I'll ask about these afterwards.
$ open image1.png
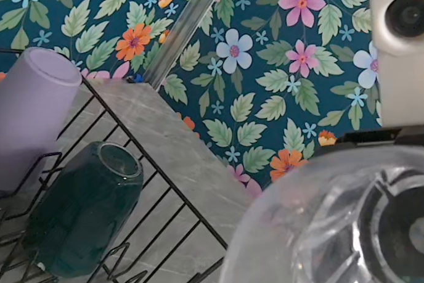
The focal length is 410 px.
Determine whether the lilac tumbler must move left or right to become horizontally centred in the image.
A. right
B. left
A

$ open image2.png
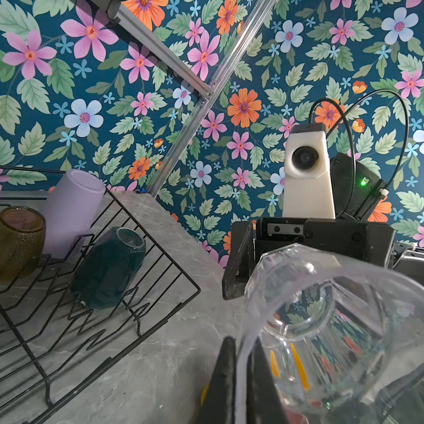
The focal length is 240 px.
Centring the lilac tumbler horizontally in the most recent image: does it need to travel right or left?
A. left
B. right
B

